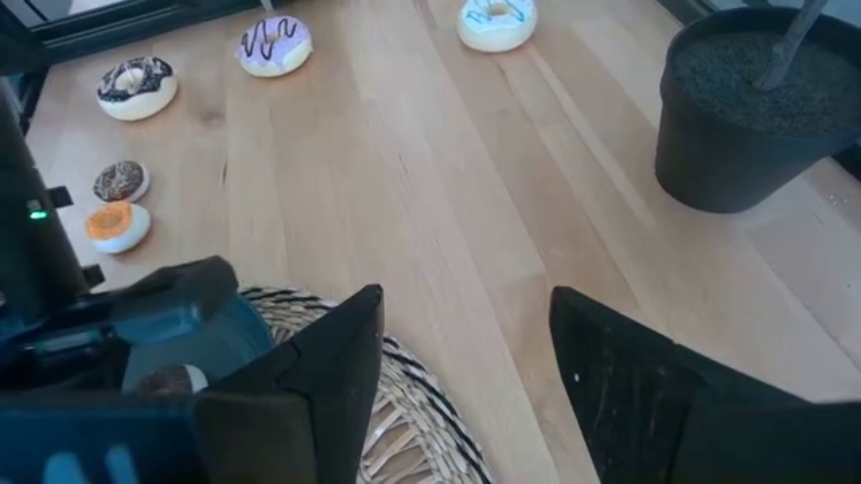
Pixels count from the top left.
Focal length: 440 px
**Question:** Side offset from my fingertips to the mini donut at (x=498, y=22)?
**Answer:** Right by 5.9 centimetres.

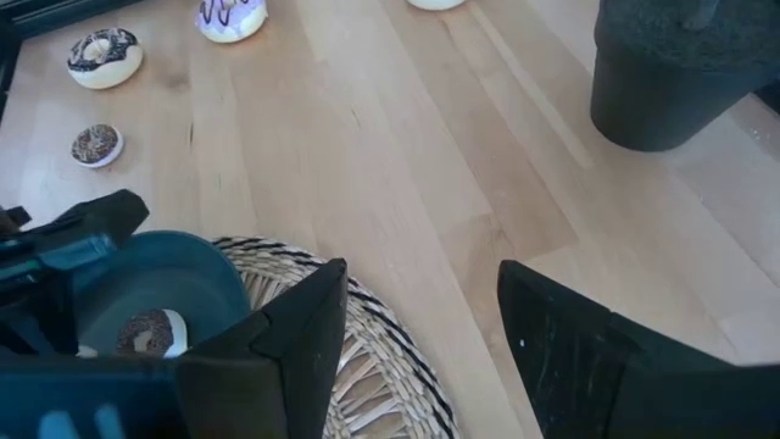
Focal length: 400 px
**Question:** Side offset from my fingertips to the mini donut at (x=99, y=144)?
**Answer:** Left by 31.3 centimetres.

